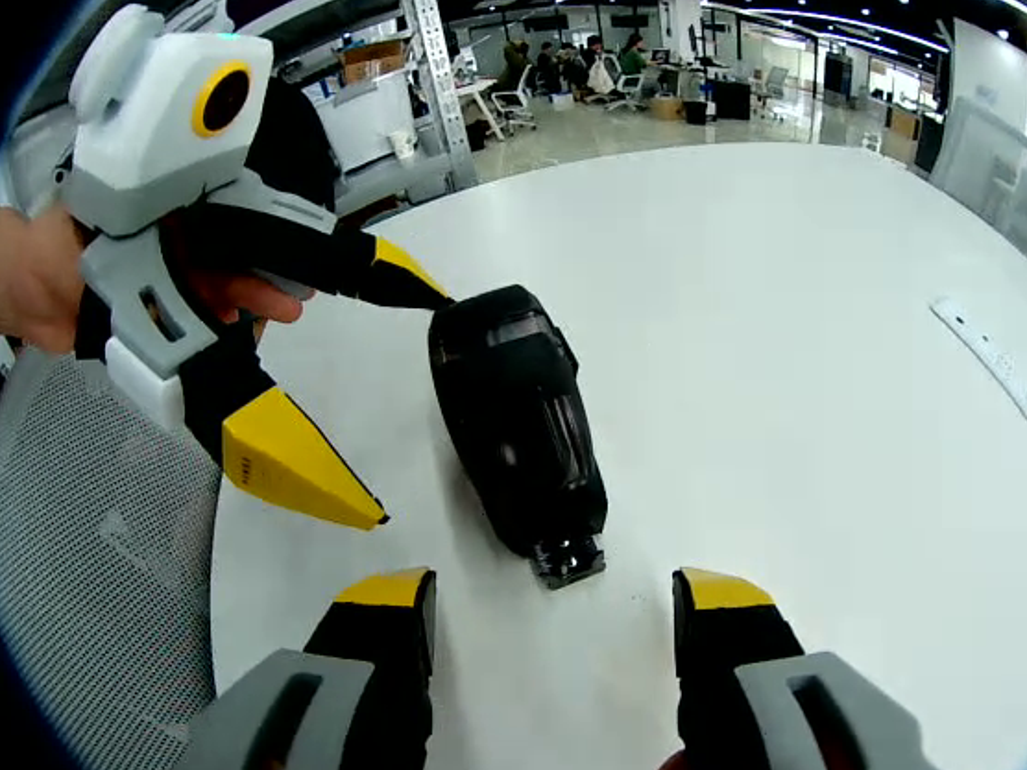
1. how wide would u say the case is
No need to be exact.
0.04 meters
